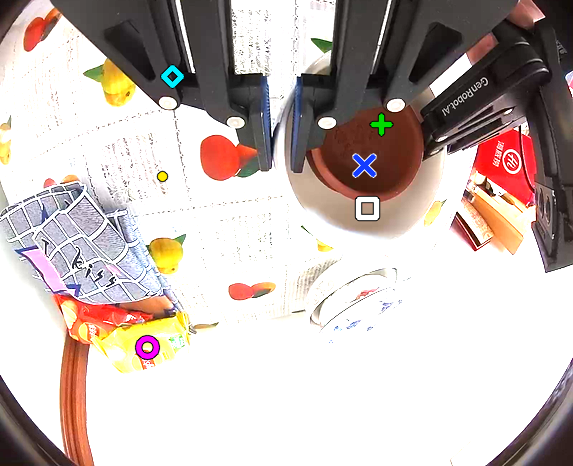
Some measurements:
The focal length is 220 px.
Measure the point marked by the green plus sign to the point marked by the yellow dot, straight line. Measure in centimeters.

around 22.2 centimeters

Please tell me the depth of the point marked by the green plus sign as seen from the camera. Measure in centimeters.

around 11.5 centimeters

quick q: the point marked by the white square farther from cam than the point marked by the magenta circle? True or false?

false

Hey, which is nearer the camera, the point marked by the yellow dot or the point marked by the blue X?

the point marked by the blue X

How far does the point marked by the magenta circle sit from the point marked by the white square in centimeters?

around 38.9 centimeters

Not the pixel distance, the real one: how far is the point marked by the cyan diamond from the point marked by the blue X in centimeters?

around 11.2 centimeters

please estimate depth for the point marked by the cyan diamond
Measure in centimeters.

around 5.1 centimeters

